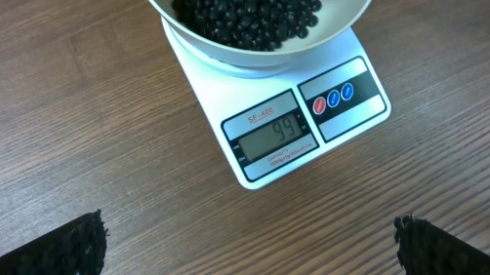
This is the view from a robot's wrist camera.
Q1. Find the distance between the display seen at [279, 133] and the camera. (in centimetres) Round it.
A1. 27

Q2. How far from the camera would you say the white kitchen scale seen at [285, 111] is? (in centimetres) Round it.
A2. 27

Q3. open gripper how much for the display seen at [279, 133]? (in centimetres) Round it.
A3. 2

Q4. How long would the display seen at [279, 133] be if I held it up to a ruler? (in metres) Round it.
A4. 0.05

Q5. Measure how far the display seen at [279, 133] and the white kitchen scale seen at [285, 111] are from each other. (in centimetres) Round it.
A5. 2

